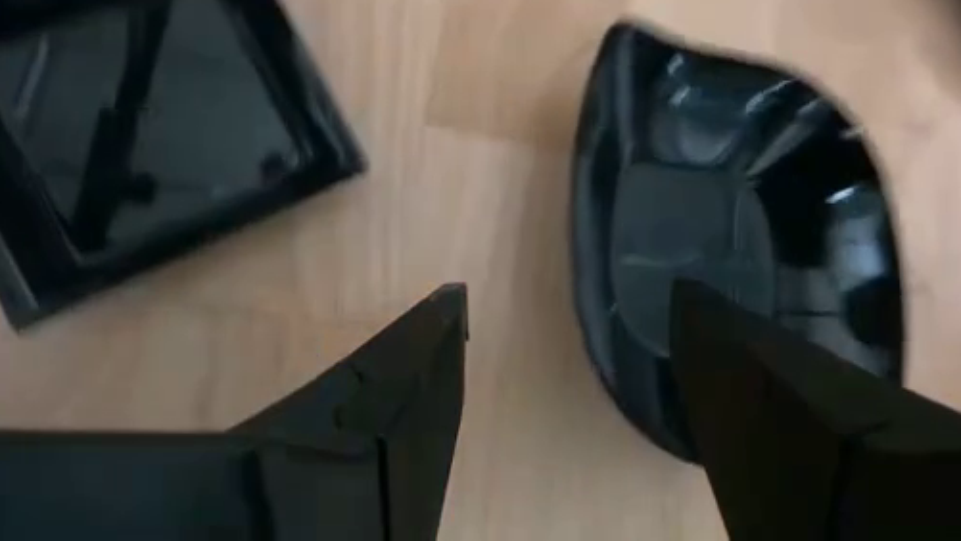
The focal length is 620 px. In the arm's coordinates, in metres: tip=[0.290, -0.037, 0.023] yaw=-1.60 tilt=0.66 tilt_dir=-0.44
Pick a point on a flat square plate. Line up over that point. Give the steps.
Flat square plate: pixel (116, 119)
Spot straight below the gripper: (510, 315)
Error right in the image ≈ -0.080 m
Error up in the image ≈ 0.033 m
Image right, in the arm's axes = (cos(yaw), sin(yaw)) = (cos(-1.60), sin(-1.60)) = (-0.029, -1.000)
Image up, in the arm's axes = (-sin(yaw), cos(yaw)) = (1.000, -0.029)
Move = error right * image right + error up * image up = -0.080 * (-0.029, -1.000) + 0.033 * (1.000, -0.029) = (0.035, 0.079) m
New position = tip + move = (0.290, -0.037) + (0.035, 0.079) = (0.325, 0.042) m
Length of the move = sqrt(0.035^2 + 0.079^2) = 0.086 m
Already lined up (within 0.02 m)? 0.086 >= 0.02, so no
